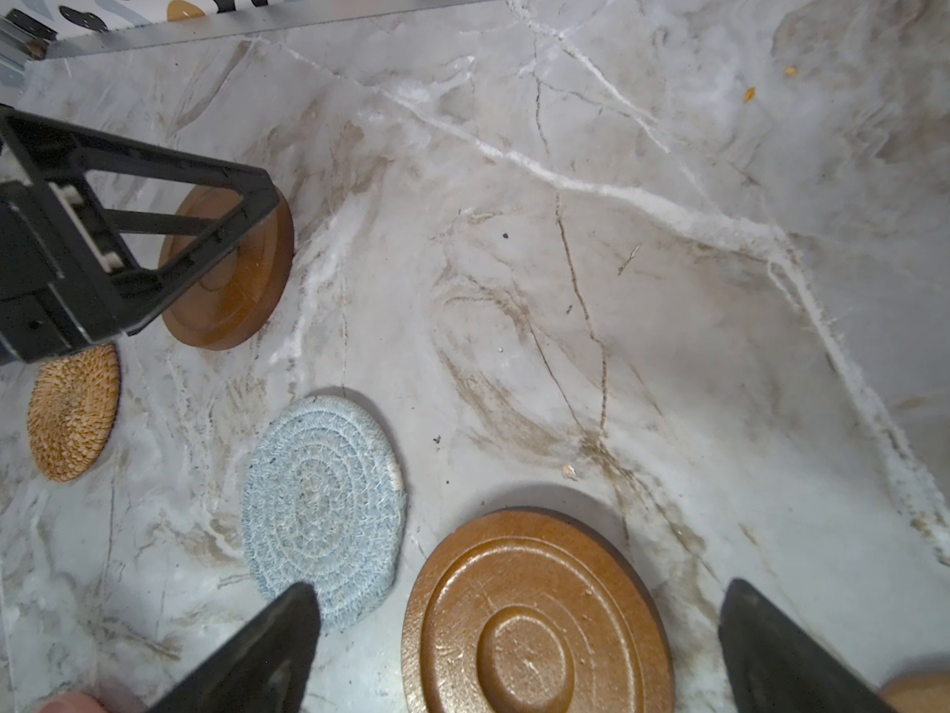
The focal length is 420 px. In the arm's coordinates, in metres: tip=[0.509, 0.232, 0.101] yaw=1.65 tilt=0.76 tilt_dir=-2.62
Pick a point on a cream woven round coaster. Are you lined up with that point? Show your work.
Cream woven round coaster: at (79, 383)
Where the gripper would land if it went straight down: (583, 546)
Offset right in the picture ≈ -0.371 m
Offset up in the picture ≈ 0.082 m
Picture right, in the arm's axes = (cos(yaw), sin(yaw)) = (cos(1.65), sin(1.65)) = (-0.079, 0.997)
Picture up, in the arm's axes = (-sin(yaw), cos(yaw)) = (-0.997, -0.079)
Move = offset right × picture right + offset up × picture up = -0.371 × (-0.079, 0.997) + 0.082 × (-0.997, -0.079) = (-0.052, -0.376) m
Goal = tip + move = (0.509, 0.232) + (-0.052, -0.376) = (0.457, -0.144) m
Distance to move = √((-0.052)² + (-0.376)²) = 0.380 m
Lined up (within 0.02 m)? 0.380 ≥ 0.02, so no
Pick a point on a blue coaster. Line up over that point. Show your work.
Blue coaster: at (325, 491)
Where the gripper would land if it went straight down: (583, 546)
Offset right in the picture ≈ -0.131 m
Offset up in the picture ≈ 0.015 m
Picture right, in the arm's axes = (cos(yaw), sin(yaw)) = (cos(1.65), sin(1.65)) = (-0.079, 0.997)
Picture up, in the arm's axes = (-sin(yaw), cos(yaw)) = (-0.997, -0.079)
Move = offset right × picture right + offset up × picture up = -0.131 × (-0.079, 0.997) + 0.015 × (-0.997, -0.079) = (-0.005, -0.132) m
Goal = tip + move = (0.509, 0.232) + (-0.005, -0.132) = (0.504, 0.100) m
Distance to move = √((-0.005)² + (-0.132)²) = 0.132 m
Lined up before the move (within 0.02 m)? 0.132 ≥ 0.02, so no
